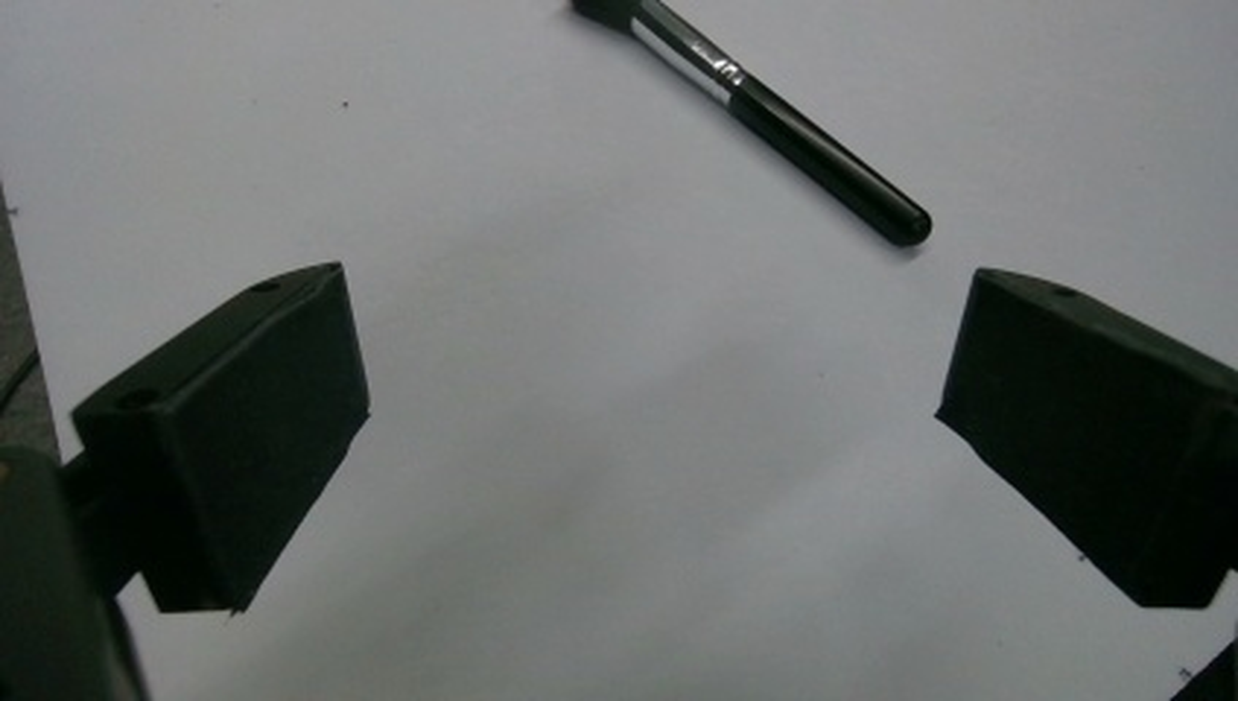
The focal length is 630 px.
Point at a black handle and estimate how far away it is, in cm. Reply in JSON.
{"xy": [900, 220], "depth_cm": 18.1}
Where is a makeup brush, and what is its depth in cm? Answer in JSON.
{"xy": [862, 200], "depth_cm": 18.6}
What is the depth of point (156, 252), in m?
0.167
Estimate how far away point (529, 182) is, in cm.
18.6
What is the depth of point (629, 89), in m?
0.205
